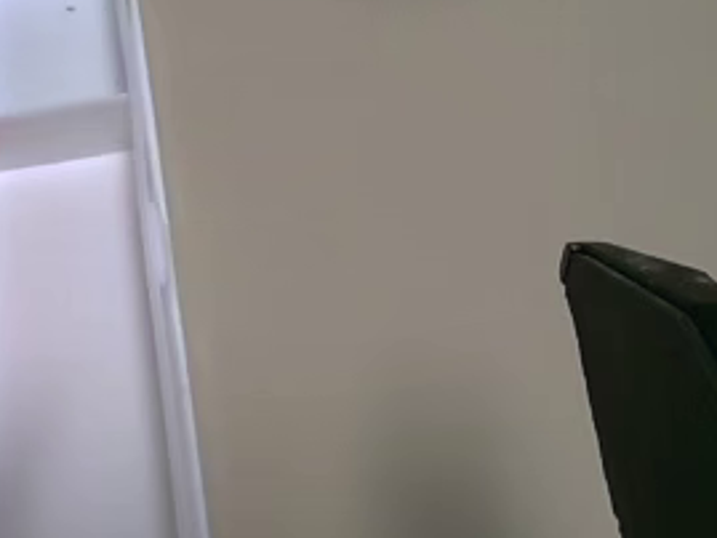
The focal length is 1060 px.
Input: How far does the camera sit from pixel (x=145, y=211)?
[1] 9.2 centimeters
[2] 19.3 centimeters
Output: 2
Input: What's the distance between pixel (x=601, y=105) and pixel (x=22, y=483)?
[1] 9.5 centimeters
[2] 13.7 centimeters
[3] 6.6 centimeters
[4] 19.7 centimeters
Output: 2
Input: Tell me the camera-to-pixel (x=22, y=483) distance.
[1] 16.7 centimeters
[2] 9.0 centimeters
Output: 1
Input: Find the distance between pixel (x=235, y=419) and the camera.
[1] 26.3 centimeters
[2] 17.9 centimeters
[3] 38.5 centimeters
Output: 2
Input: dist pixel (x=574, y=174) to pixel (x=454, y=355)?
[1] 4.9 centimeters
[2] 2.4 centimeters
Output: 1
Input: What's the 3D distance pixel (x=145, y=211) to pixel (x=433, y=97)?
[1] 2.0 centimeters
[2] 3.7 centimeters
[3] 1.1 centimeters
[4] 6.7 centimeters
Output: 4
